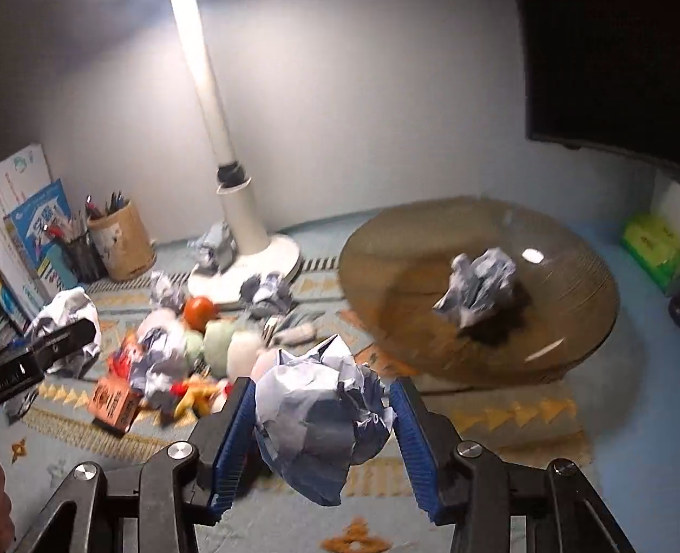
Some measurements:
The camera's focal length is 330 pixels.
the paper ball near x=325, y=423 depth from viewpoint = 9 centimeters
distance the spot at pixel x=511, y=416 to the paper ball near x=325, y=423 = 21 centimeters
the spot at pixel x=318, y=359 range from camera = 11 centimeters
nearer item, the spot at pixel x=511, y=416 vs the spot at pixel x=393, y=61 = the spot at pixel x=511, y=416
lens-to-spot at pixel x=442, y=389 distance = 27 centimeters
camera range to the spot at pixel x=468, y=251 = 40 centimeters
the spot at pixel x=465, y=330 camera range = 31 centimeters
the spot at pixel x=408, y=197 distance to camera = 48 centimeters
